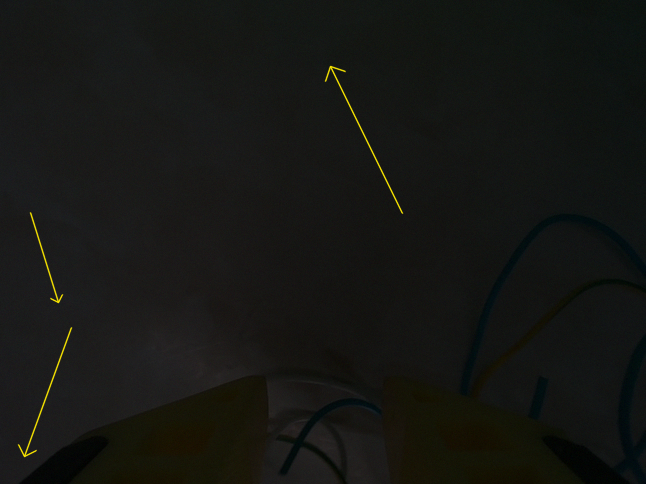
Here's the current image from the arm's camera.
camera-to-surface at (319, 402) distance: 11.5 cm
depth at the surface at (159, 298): 11.6 cm
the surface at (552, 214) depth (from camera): 10.4 cm
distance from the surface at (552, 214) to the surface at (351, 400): 7.5 cm
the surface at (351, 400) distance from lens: 11.4 cm
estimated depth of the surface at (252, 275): 11.3 cm
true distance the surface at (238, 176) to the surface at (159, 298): 4.3 cm
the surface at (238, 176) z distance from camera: 11.0 cm
